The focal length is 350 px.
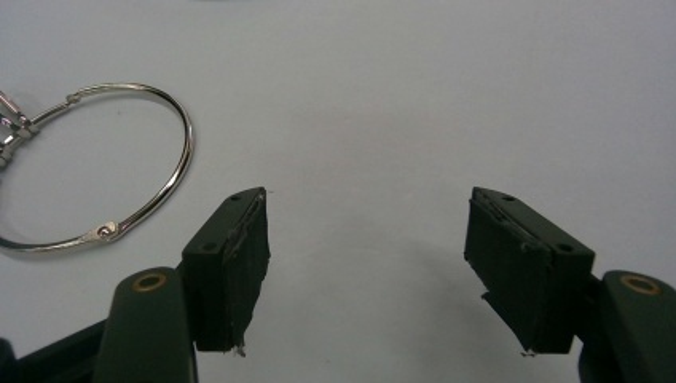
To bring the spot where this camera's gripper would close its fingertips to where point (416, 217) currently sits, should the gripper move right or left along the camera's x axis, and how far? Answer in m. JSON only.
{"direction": "right", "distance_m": 0.021}

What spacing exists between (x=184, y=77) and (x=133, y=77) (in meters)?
0.028

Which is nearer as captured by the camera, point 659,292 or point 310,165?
point 659,292

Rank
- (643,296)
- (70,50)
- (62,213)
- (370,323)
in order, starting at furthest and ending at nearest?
(70,50) → (62,213) → (370,323) → (643,296)

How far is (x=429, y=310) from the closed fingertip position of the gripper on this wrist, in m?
0.040

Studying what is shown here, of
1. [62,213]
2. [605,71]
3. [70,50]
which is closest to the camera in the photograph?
[62,213]

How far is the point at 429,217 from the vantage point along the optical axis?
13.1cm

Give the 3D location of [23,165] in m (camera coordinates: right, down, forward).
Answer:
(-0.141, -0.012, 0.154)

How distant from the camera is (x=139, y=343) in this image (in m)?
0.047

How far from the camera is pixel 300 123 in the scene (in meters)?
0.158

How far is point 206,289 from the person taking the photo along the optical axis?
62 millimetres

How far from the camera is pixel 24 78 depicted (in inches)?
7.24

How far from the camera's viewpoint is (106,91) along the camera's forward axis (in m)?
0.174

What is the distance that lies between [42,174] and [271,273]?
116mm

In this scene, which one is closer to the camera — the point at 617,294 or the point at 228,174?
the point at 617,294

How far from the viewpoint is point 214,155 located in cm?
15.1

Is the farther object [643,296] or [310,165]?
[310,165]

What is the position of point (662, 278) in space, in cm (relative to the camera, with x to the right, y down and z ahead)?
(10.9, 2.9, 11.6)

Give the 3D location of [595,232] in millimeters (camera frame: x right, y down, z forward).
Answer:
(94, 15, 125)

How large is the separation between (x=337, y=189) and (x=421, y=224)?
0.036 meters

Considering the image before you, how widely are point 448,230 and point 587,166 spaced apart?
66mm

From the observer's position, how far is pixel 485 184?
0.137 meters

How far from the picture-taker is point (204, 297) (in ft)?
0.203

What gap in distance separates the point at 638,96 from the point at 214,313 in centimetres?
19.5

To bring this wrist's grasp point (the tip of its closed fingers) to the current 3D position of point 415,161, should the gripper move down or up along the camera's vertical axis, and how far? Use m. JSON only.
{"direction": "up", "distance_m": 0.019}

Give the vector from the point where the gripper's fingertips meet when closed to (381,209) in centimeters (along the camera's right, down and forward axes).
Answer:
(0.8, 0.1, 2.2)

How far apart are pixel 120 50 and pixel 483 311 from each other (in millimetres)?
221
